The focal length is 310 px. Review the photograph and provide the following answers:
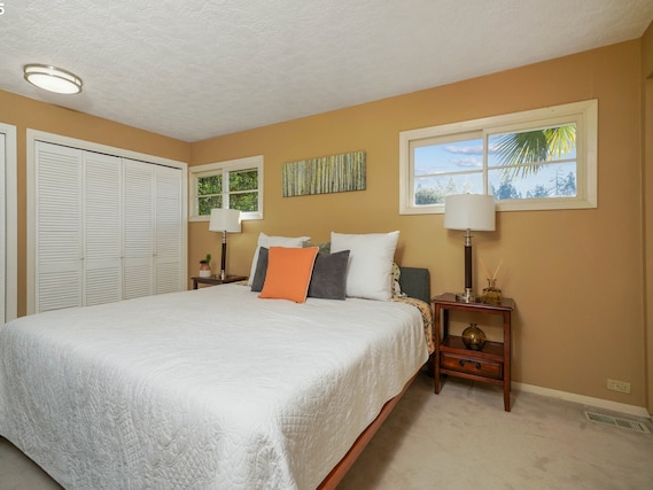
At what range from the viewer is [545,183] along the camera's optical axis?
245cm

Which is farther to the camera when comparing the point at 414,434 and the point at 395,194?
the point at 395,194

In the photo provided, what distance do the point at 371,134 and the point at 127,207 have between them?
9.71ft

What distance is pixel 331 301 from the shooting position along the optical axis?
2.37 meters

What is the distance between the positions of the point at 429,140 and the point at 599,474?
247 cm

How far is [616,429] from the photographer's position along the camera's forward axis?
6.39 feet

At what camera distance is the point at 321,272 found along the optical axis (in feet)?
8.20

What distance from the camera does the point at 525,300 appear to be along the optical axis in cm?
246

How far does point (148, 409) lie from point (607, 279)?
2.81 meters

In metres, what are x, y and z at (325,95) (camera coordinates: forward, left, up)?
(2.96, 0.01, 1.40)

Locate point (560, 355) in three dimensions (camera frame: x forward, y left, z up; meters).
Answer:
(2.34, -1.71, -0.80)

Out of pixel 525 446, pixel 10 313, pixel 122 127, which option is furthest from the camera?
pixel 122 127

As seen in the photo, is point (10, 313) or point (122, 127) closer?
point (10, 313)

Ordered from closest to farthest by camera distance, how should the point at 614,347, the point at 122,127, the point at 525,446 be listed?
the point at 525,446, the point at 614,347, the point at 122,127

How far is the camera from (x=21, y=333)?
156 cm

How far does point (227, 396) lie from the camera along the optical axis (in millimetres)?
923

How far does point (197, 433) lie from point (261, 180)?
323 centimetres

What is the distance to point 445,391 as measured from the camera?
2432 millimetres

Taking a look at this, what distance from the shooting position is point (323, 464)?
1075mm

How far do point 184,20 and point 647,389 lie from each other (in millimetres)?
3745

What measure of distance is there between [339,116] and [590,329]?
2.78 metres

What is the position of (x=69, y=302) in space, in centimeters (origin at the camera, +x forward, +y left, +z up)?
(322, 268, -60)
